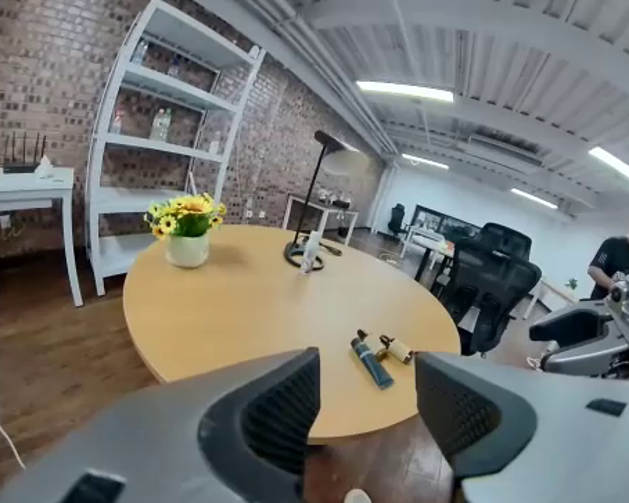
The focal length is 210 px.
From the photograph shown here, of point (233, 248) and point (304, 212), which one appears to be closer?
point (233, 248)

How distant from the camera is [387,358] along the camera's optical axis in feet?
1.262

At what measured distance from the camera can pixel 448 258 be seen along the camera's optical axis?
258.1 centimetres

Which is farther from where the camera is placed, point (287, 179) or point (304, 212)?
point (287, 179)

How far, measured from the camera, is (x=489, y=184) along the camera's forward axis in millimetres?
3815

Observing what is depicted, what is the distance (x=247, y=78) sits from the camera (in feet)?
6.557

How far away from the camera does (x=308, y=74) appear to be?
2.518m

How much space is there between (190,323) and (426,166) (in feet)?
18.856

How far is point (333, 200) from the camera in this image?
328.8 cm

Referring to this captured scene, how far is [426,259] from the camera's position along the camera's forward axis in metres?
2.531

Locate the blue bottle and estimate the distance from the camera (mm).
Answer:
(373, 359), 352 mm

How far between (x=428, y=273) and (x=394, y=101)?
3317 millimetres

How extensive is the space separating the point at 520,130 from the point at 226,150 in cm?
361.1

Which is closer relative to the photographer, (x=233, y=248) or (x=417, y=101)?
(x=233, y=248)

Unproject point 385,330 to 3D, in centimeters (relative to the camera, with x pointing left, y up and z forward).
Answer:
(-17.1, -20.0, 48.1)

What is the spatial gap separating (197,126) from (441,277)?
2682 millimetres

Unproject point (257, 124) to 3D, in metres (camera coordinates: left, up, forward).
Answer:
(0.774, 1.569, 2.406)

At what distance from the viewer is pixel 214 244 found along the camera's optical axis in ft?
2.348
